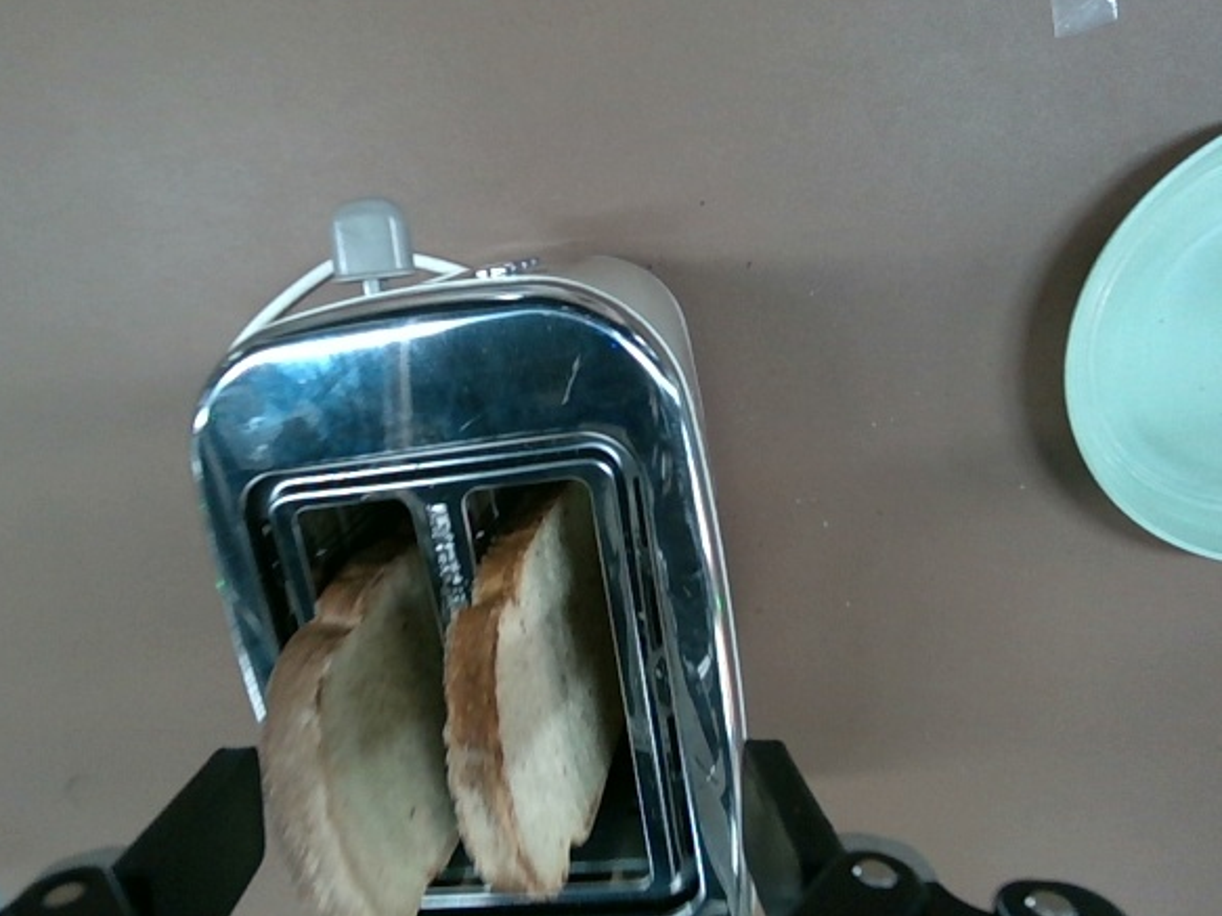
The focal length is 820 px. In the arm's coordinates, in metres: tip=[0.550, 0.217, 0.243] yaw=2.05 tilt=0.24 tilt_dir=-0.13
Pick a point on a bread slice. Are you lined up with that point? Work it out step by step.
Bread slice: at (531, 657)
Going straight down, the gripper lands at: (557, 599)
Offset right in the picture: about -0.005 m
Offset up in the picture: about -0.010 m
Picture right, in the arm's axes = (cos(yaw), sin(yaw)) = (cos(2.05), sin(2.05)) = (-0.461, 0.887)
Picture up, in the arm's axes = (-sin(yaw), cos(yaw)) = (-0.887, -0.461)
Move = offset right * picture right + offset up * picture up = -0.005 * (-0.461, 0.887) + (-0.010) * (-0.887, -0.461) = (0.011, 0.000) m
New position = tip + move = (0.550, 0.217) + (0.011, 0.000) = (0.561, 0.217) m
Distance to move = sqrt(0.011^2 + 0.000^2) = 0.011 m
Lined up (within 0.02 m)? 0.011 < 0.02, so yes
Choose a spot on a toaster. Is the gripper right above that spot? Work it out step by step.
Toaster: at (413, 403)
Going straight down, the gripper lands at: (557, 599)
Offset right in the picture: about -0.038 m
Offset up in the picture: about 0.058 m
Picture right, in the arm's axes = (cos(yaw), sin(yaw)) = (cos(2.05), sin(2.05)) = (-0.461, 0.887)
Picture up, in the arm's axes = (-sin(yaw), cos(yaw)) = (-0.887, -0.461)
Move = offset right * picture right + offset up * picture up = -0.038 * (-0.461, 0.887) + 0.058 * (-0.887, -0.461) = (-0.034, -0.060) m
New position = tip + move = (0.550, 0.217) + (-0.034, -0.060) = (0.516, 0.157) m
Distance to move = sqrt((-0.034)^2 + (-0.060)^2) = 0.069 m
Lined up (within 0.02 m)? 0.069 >= 0.02, so no
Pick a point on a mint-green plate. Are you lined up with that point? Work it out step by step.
Mint-green plate: at (1145, 340)
Going straight down, the gripper lands at: (557, 599)
Offset right in the picture: about 0.237 m
Offset up in the picture: about 0.049 m
Picture right, in the arm's axes = (cos(yaw), sin(yaw)) = (cos(2.05), sin(2.05)) = (-0.461, 0.887)
Picture up, in the arm's axes = (-sin(yaw), cos(yaw)) = (-0.887, -0.461)
Move = offset right * picture right + offset up * picture up = 0.237 * (-0.461, 0.887) + 0.049 * (-0.887, -0.461) = (-0.153, 0.188) m
New position = tip + move = (0.550, 0.217) + (-0.153, 0.188) = (0.397, 0.405) m
Distance to move = sqrt((-0.153)^2 + 0.188^2) = 0.242 m
Lined up (within 0.02 m)? 0.242 >= 0.02, so no
